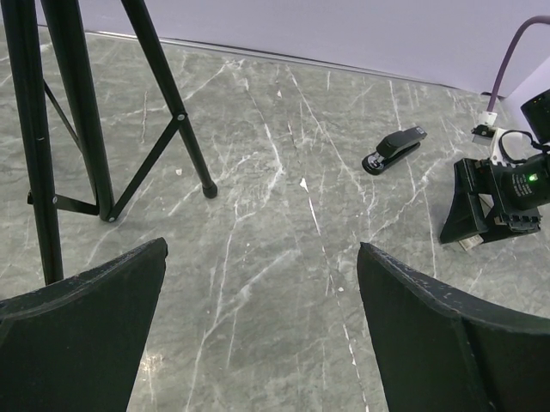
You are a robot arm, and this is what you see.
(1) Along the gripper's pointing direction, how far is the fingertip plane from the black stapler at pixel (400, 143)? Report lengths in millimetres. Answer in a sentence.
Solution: Along the tool axis, the black stapler at pixel (400, 143) sits beyond the tool tip by 329 millimetres.
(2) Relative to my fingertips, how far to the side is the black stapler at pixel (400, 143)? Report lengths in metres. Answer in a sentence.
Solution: Seen from the wrist camera, the black stapler at pixel (400, 143) is offset from the fingertips by 0.197 metres right.
